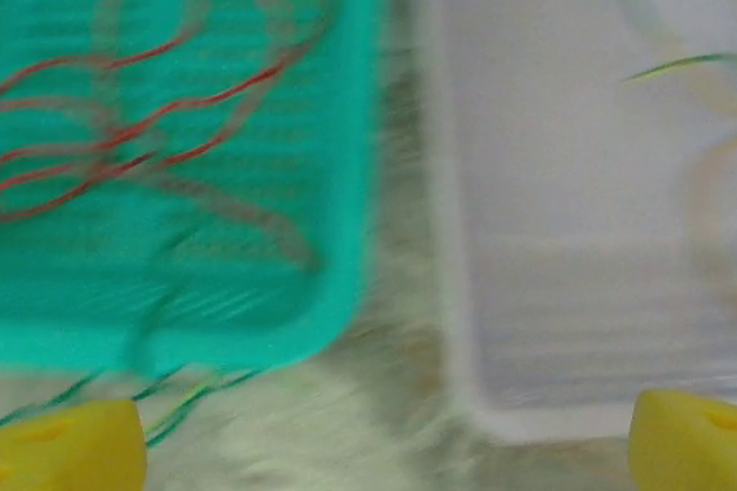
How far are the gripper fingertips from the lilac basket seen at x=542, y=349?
roughly 21.3cm
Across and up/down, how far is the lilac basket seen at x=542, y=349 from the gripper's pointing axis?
right by 7.3cm, then down by 11.9cm
